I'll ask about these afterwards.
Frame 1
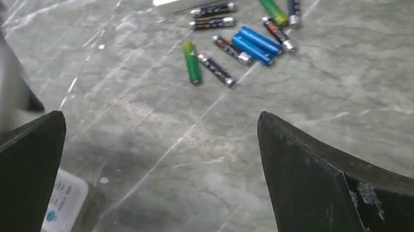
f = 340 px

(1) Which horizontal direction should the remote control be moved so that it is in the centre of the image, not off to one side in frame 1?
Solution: right
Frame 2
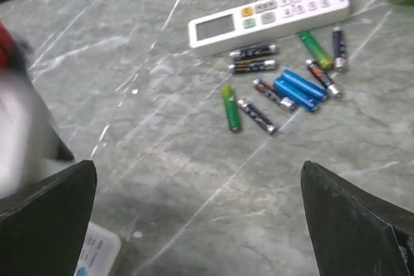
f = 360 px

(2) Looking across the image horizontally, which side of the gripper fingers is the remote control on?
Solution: left
